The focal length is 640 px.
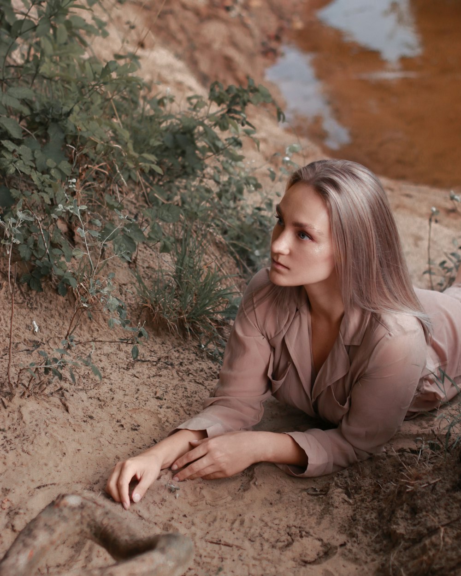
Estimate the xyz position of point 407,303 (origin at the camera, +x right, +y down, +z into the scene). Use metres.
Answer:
(0.59, 0.05, 2.13)

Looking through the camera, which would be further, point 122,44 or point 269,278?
point 122,44

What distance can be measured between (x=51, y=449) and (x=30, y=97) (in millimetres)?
1396

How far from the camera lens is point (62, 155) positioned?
2.67 metres

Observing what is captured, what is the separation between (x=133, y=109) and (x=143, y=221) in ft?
3.35

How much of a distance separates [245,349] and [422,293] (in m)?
0.87

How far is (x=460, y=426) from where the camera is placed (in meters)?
2.26

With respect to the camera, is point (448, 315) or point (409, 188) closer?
point (448, 315)

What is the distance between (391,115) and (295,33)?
10.7ft

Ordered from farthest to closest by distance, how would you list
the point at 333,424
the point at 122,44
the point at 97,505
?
1. the point at 122,44
2. the point at 333,424
3. the point at 97,505

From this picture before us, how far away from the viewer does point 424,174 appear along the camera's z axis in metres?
6.16

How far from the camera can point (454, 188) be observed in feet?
19.5

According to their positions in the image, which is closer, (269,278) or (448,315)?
(269,278)

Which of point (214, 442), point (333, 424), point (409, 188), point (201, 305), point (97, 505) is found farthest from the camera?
point (409, 188)

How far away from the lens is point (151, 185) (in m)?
3.45

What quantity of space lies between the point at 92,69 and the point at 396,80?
5.90 meters

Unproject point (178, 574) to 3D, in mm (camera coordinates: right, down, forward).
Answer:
(-123, 679, 1520)

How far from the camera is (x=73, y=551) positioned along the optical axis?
1.73 meters

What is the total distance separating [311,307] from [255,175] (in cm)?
286

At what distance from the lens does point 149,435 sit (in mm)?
2316

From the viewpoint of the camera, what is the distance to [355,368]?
2.14 metres

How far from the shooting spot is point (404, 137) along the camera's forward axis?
6.82 m

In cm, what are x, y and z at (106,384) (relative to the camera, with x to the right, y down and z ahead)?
(-48, 37, 249)
